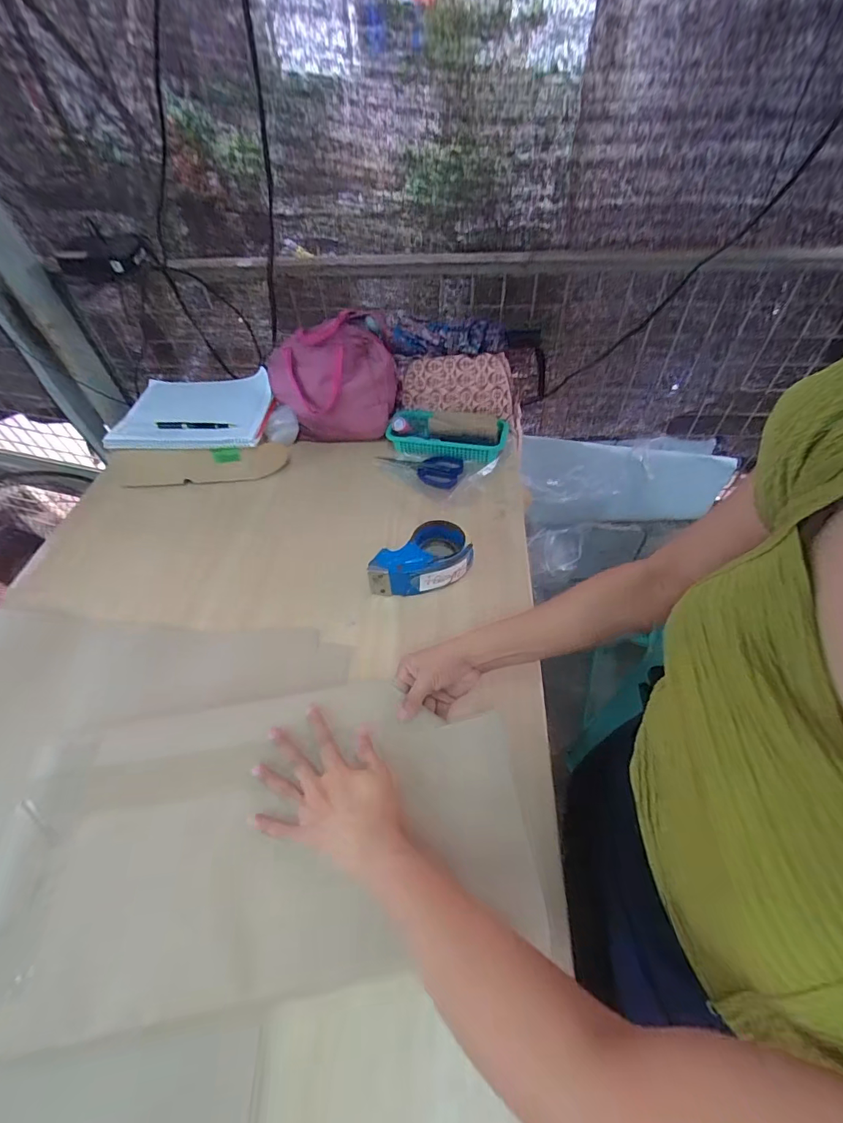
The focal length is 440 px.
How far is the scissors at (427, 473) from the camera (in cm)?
87.1
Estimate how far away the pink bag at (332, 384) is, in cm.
88.0
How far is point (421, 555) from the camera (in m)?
0.66
